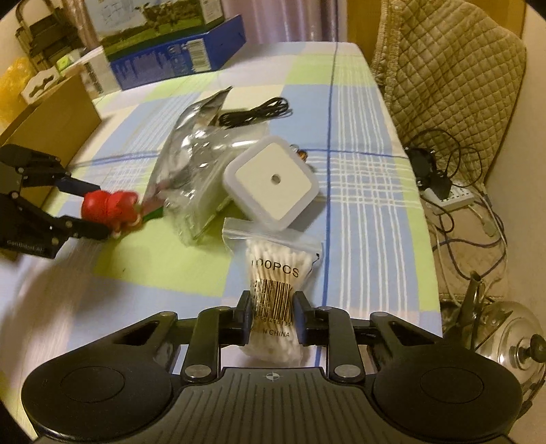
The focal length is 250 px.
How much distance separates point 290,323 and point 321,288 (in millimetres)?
68

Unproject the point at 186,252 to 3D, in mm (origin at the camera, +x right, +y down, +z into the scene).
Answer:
(-76, 14, 218)

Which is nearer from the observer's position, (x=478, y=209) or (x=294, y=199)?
(x=294, y=199)

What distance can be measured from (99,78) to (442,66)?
2.849ft

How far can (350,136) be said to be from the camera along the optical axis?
277mm

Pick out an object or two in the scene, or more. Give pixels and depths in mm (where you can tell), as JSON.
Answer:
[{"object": "toy", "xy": [109, 207]}, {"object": "cardboard box", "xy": [44, 120]}, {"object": "black cable", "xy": [256, 111]}, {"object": "white square night light", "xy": [273, 181], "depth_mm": 195}, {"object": "quilted chair", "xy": [450, 68], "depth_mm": 406}, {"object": "blue box", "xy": [177, 55], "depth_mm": 411}]

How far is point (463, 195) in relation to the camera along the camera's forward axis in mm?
571

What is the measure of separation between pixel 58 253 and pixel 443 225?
0.781 m

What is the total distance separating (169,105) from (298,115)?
0.241 meters

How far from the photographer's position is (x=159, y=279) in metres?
0.206

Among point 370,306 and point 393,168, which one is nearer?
point 370,306

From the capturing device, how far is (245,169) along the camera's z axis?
189 mm

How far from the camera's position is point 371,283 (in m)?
0.180

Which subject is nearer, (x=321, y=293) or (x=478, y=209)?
(x=321, y=293)

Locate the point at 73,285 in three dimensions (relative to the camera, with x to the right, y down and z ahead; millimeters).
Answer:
(-216, 53, 211)

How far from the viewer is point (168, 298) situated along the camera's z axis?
0.195 meters

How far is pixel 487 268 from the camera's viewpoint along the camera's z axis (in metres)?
0.477

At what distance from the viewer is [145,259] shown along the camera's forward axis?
0.219 metres
